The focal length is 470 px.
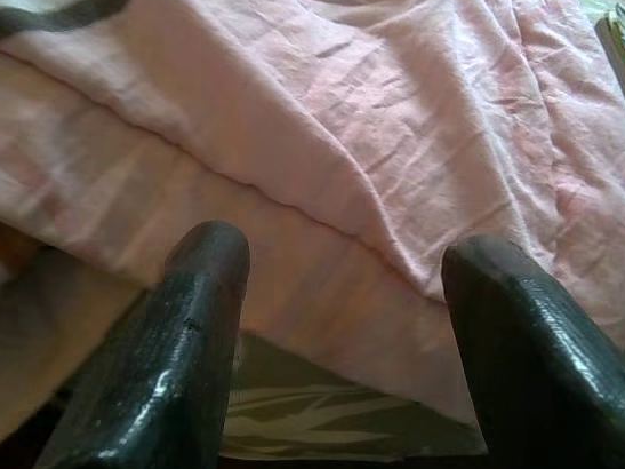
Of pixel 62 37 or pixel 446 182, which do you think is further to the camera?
pixel 446 182

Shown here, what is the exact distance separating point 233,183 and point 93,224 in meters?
0.052

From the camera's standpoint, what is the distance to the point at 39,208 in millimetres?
155

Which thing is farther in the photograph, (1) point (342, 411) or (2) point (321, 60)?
(1) point (342, 411)

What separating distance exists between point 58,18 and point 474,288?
0.166 m

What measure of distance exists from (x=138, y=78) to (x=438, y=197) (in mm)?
127

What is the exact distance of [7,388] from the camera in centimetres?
18.3

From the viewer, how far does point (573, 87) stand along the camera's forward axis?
0.233 metres

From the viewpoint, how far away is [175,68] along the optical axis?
171 mm

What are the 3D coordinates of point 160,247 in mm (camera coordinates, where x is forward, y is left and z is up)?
(175, 58, -5)

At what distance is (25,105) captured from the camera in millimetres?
153

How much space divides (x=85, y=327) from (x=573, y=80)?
0.261 m

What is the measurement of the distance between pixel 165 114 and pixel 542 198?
0.528 ft

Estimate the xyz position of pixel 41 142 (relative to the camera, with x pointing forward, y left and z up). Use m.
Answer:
(0.154, 0.091, 0.031)

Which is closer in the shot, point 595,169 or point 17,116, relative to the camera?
point 17,116

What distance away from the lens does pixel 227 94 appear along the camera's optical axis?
174mm

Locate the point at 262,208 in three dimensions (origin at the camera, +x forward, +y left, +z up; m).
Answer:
(0.180, 0.020, 0.010)

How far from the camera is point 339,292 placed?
190mm

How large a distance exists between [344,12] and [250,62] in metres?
0.088

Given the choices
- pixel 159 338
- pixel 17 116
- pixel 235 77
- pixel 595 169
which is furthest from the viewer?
pixel 595 169

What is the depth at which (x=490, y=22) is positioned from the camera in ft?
0.817

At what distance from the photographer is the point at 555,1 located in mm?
272

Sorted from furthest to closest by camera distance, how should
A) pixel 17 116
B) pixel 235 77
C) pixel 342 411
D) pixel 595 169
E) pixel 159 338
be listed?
pixel 342 411 → pixel 595 169 → pixel 235 77 → pixel 17 116 → pixel 159 338
